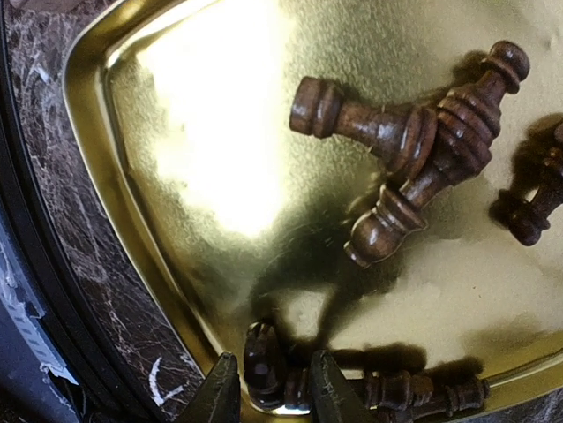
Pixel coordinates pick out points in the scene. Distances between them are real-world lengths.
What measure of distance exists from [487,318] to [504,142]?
0.06 meters

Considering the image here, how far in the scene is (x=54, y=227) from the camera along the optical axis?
114 mm

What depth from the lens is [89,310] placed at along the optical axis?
0.13 metres

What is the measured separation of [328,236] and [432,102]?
0.152ft

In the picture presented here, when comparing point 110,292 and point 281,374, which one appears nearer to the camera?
point 281,374

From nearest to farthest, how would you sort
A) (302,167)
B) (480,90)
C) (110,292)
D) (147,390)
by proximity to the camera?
(480,90)
(302,167)
(110,292)
(147,390)

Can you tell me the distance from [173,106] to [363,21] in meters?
0.06

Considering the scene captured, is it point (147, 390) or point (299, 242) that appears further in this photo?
point (147, 390)

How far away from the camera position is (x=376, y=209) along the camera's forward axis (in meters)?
0.07

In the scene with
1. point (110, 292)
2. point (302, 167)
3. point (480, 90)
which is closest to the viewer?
point (480, 90)

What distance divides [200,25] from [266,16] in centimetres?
1.8

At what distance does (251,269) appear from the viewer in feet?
0.31

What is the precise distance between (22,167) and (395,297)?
168 millimetres

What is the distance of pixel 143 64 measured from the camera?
76 millimetres

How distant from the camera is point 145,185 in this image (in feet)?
0.30

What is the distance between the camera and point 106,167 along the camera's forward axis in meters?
0.08

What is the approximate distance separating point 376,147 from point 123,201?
0.08 metres

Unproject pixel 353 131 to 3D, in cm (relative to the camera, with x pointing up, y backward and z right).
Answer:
(1.8, -6.5, 1.6)

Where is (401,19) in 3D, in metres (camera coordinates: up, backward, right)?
(0.047, -0.061, 0.030)

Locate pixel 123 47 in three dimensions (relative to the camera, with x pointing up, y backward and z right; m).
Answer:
(0.051, -0.075, -0.048)

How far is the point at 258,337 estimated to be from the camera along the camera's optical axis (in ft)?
0.31

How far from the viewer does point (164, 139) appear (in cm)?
8.4

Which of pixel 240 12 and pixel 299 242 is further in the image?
pixel 299 242
